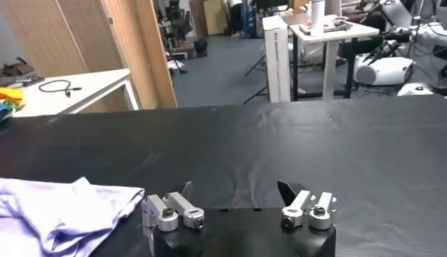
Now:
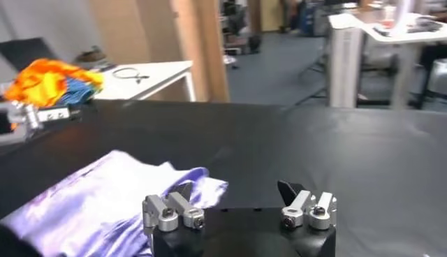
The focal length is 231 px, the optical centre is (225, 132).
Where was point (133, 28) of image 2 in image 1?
[63, 36]
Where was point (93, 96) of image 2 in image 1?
[11, 115]
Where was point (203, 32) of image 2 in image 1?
[143, 38]
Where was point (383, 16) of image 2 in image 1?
[307, 17]
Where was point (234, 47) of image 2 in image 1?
[180, 51]
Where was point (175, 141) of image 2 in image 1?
[104, 153]
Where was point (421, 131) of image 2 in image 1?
[329, 117]
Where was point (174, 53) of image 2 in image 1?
[114, 61]
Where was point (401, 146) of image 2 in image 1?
[313, 132]
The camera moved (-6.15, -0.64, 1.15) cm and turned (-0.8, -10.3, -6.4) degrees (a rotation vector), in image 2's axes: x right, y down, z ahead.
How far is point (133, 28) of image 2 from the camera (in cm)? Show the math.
In image 1: (63, 36)
Lens distortion: small
Corrected for the turn = (63, 36) rotated by (0.8, 10.3, 6.4) degrees = (128, 28)
Disparity in x = 128 - 133 = -5 px, too small to triangulate
Depth ~ 225.3 cm
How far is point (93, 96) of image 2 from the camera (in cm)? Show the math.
In image 1: (11, 115)
Lens distortion: small
Corrected for the turn = (11, 115) rotated by (0.8, 10.3, 6.4) degrees = (80, 96)
Disparity in x = 80 - 93 = -13 px
Pixels from centre = 80 - 225 = -145 px
Depth = (focal length * move right - pixels from centre * move ahead) / disparity = (231 * (-6.15) - (-145) * 1.15) / (-13) = (-1420.65 - (-166.75)) / (-13) = -1253.9 / (-13) = 96.5 cm
